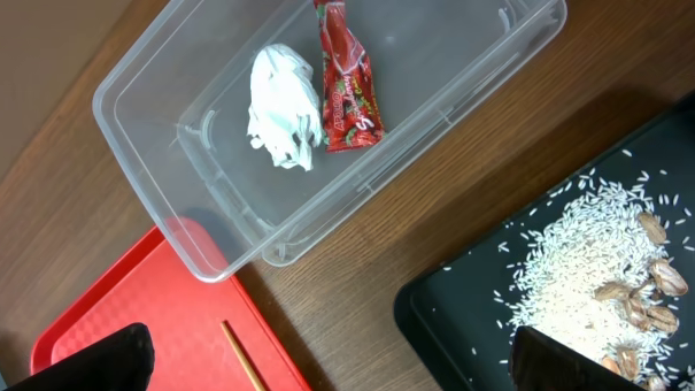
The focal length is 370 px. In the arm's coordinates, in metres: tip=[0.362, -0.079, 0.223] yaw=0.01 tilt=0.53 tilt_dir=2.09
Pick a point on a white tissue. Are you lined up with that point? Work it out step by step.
White tissue: pixel (284, 99)
Spot straight below the gripper: (408, 255)
Gap right in the picture ~ -0.101 m
Gap up in the picture ~ 0.133 m
Picture right, in the arm's axes = (cos(yaw), sin(yaw)) = (cos(0.01), sin(0.01)) = (1.000, 0.010)
Picture up, in the arm's axes = (-sin(yaw), cos(yaw)) = (-0.010, 1.000)
Move = gap right * picture right + gap up * picture up = -0.101 * (1.000, 0.010) + 0.133 * (-0.010, 1.000) = (-0.102, 0.132) m
Target = tip + move = (0.362, -0.079) + (-0.102, 0.132) = (0.260, 0.053) m
Distance to move = sqrt((-0.102)**2 + 0.132**2) = 0.167 m
Lined up (within 0.02 m)? 0.167 >= 0.02, so no
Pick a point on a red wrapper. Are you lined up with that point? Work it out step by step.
Red wrapper: pixel (353, 124)
Spot straight below the gripper: (408, 255)
Gap right in the picture ~ -0.043 m
Gap up in the picture ~ 0.109 m
Picture right, in the arm's axes = (cos(yaw), sin(yaw)) = (cos(0.01), sin(0.01)) = (1.000, 0.010)
Picture up, in the arm's axes = (-sin(yaw), cos(yaw)) = (-0.010, 1.000)
Move = gap right * picture right + gap up * picture up = -0.043 * (1.000, 0.010) + 0.109 * (-0.010, 1.000) = (-0.044, 0.109) m
Target = tip + move = (0.362, -0.079) + (-0.044, 0.109) = (0.318, 0.030) m
Distance to move = sqrt((-0.044)**2 + 0.109**2) = 0.118 m
Lined up (within 0.02 m)? 0.118 >= 0.02, so no
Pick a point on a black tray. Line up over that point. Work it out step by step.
Black tray: pixel (447, 309)
Spot straight below the gripper: (408, 255)
Gap right in the picture ~ 0.032 m
Gap up in the picture ~ -0.043 m
Picture right, in the arm's axes = (cos(yaw), sin(yaw)) = (cos(0.01), sin(0.01)) = (1.000, 0.010)
Picture up, in the arm's axes = (-sin(yaw), cos(yaw)) = (-0.010, 1.000)
Move = gap right * picture right + gap up * picture up = 0.032 * (1.000, 0.010) + (-0.043) * (-0.010, 1.000) = (0.032, -0.043) m
Target = tip + move = (0.362, -0.079) + (0.032, -0.043) = (0.394, -0.122) m
Distance to move = sqrt(0.032**2 + (-0.043)**2) = 0.054 m
Already lined up (within 0.02 m)? 0.054 >= 0.02, so no
